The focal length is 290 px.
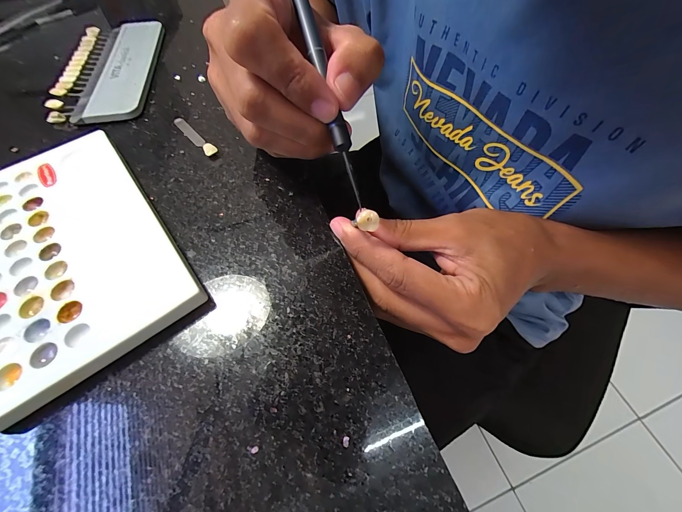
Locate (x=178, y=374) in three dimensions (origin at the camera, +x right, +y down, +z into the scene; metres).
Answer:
(-0.072, 0.052, 0.127)

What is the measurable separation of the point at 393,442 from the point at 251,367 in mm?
67

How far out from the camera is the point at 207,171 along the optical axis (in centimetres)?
18.8

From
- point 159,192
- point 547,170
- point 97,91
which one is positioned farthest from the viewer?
point 97,91

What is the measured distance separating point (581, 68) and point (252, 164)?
0.195 meters

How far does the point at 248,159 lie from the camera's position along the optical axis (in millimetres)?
193

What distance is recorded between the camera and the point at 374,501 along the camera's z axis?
0.104 meters

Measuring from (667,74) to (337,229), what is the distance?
16.9 centimetres

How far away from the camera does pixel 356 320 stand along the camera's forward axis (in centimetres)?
13.7

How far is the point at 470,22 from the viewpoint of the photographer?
0.186 m

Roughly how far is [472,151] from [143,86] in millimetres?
273

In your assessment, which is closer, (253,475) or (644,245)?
(253,475)

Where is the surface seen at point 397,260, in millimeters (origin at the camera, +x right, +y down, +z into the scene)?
(28, 2, 142)

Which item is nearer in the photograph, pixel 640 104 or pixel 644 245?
pixel 640 104

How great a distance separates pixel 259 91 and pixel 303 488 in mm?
157

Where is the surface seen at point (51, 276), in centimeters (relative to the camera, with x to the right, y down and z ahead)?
(-14.2, 1.0, 14.1)

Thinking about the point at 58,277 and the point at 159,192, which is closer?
the point at 58,277

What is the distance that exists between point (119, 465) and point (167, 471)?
0.020 meters

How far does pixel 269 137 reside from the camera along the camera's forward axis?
143 millimetres

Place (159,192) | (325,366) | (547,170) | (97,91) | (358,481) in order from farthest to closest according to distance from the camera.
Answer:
(97,91)
(547,170)
(159,192)
(325,366)
(358,481)

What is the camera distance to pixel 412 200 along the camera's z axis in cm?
31.9

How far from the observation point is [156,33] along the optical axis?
271 mm

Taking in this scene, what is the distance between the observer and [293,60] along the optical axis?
0.372ft
